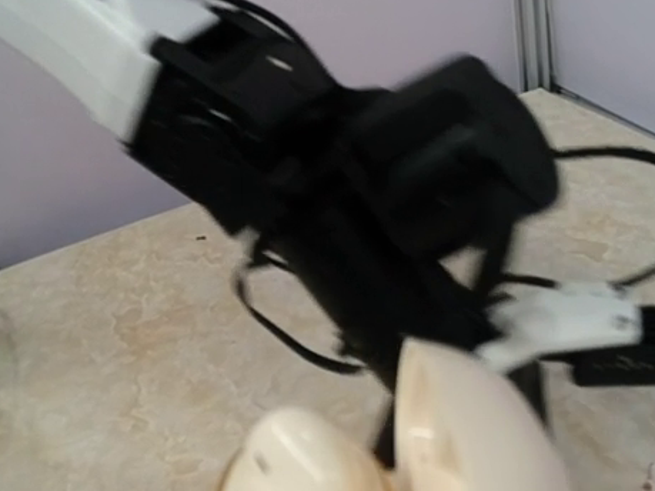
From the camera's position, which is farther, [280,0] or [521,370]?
[280,0]

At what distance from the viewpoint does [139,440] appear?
0.496 meters

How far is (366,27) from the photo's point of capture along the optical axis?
0.855 meters

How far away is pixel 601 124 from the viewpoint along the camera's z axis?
0.801 m

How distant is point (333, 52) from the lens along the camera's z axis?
851 mm

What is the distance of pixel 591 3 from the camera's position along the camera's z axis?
2.727 ft

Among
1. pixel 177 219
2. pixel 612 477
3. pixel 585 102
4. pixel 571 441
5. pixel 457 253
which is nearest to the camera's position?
pixel 457 253

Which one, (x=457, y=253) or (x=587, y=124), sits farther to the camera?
(x=587, y=124)

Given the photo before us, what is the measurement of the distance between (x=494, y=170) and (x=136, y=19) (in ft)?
0.513

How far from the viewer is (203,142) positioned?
11.26 inches

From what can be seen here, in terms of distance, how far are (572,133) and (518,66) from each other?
20.9 centimetres

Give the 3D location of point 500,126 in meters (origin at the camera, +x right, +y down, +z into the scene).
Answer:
(0.063, -0.043, 0.262)

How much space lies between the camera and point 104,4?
287mm

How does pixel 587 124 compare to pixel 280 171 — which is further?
pixel 587 124

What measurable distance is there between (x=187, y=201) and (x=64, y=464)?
43.6 cm

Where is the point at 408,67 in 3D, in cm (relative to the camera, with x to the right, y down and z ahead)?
(10.3, -22.3, 90.2)

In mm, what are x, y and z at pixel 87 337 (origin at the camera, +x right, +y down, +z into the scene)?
(-210, 81, 616)

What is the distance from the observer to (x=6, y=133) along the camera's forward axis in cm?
74.6

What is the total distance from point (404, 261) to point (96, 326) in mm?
408

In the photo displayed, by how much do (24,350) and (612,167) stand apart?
0.592m

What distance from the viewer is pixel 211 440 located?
48.6cm

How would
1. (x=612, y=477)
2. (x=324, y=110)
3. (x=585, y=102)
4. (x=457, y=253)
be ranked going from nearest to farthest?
(x=457, y=253)
(x=324, y=110)
(x=612, y=477)
(x=585, y=102)

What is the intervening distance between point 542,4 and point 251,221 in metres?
0.747
